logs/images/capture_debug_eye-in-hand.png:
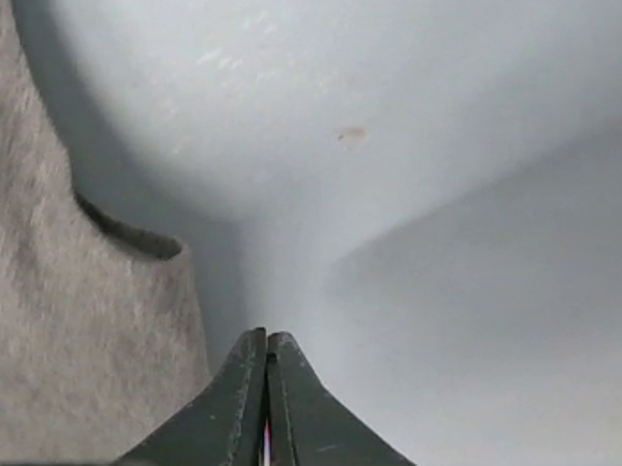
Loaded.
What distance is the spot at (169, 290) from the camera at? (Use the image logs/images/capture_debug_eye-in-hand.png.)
The camera is 191 millimeters from the spot at (169, 290).
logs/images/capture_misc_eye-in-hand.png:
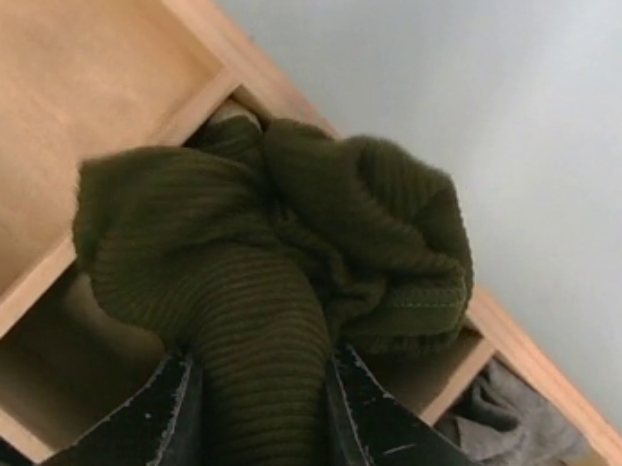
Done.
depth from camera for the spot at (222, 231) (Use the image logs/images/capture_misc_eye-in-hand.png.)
136 millimeters or so.
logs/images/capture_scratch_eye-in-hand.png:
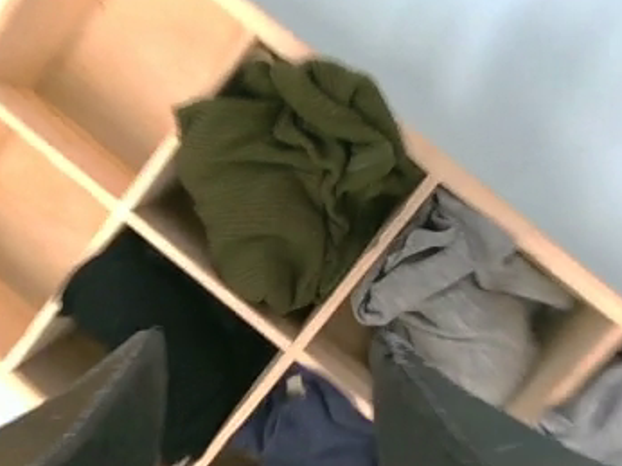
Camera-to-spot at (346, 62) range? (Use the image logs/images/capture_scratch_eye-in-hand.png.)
I'd say 298 millimeters.
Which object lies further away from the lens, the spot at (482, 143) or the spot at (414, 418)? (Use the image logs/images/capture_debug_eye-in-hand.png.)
The farther one is the spot at (414, 418).
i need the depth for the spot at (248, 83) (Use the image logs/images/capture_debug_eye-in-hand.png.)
The spot at (248, 83) sits about 174 millimeters away.
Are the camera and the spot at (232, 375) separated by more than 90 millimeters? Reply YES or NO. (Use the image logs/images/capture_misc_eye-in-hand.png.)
YES.
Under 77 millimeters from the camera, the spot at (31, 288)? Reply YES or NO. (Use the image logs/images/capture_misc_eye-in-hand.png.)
NO.
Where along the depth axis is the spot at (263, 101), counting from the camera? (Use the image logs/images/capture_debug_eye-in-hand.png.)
The camera is 174 millimeters from the spot at (263, 101).
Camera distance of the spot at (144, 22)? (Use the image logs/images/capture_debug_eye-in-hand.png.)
About 174 millimeters.
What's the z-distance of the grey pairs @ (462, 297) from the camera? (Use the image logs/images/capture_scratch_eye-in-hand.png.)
It's 257 millimeters away.
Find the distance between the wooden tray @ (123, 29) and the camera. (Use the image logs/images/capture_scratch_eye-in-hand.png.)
303 millimeters, roughly.
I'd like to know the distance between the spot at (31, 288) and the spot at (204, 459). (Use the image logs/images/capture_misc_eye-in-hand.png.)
Around 61 millimeters.
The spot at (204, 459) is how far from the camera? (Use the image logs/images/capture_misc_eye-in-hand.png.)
The spot at (204, 459) sits about 114 millimeters away.
